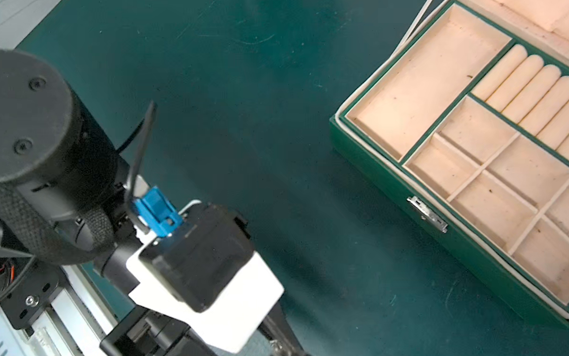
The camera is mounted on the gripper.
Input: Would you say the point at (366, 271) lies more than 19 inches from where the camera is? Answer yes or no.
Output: No
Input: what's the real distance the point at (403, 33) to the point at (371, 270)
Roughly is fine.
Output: Approx. 10 inches
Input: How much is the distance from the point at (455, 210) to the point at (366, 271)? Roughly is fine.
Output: Approx. 4 inches
